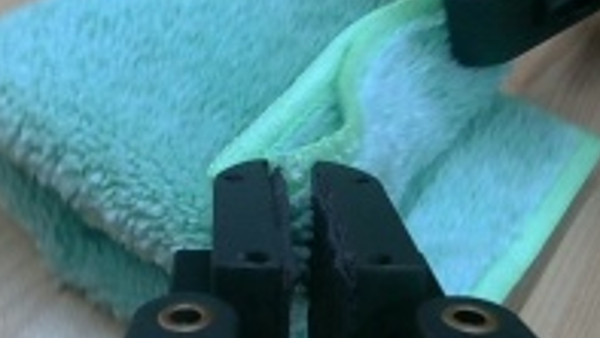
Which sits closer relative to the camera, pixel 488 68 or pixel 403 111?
pixel 403 111

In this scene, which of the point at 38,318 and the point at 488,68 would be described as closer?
the point at 38,318

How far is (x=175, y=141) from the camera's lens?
13.3 cm

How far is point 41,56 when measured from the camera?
4.87 inches

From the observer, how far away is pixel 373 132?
0.139 m

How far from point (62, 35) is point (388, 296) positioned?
90mm

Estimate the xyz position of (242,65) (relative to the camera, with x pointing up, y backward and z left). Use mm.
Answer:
(24, -158, 14)

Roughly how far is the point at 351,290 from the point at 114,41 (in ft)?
0.281

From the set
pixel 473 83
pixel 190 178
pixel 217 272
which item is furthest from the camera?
pixel 473 83

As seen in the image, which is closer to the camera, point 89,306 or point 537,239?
point 89,306

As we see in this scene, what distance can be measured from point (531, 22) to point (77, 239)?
0.378ft

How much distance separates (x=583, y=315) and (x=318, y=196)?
0.326 ft

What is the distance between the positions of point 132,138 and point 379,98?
57 mm

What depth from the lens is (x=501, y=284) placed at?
0.150 m

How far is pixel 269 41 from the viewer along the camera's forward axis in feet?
0.547

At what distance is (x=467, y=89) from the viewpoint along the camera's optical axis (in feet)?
0.565

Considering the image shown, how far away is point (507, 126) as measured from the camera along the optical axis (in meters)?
0.190

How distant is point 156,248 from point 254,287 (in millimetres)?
33

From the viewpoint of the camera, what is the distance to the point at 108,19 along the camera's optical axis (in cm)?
14.1

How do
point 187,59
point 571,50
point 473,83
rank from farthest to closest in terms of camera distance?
point 571,50 → point 473,83 → point 187,59

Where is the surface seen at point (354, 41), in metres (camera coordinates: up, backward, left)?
(0.028, -0.151, -0.012)

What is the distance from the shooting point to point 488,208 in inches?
6.62

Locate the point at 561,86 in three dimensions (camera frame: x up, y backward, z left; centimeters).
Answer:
(2.6, -22.4, -8.4)
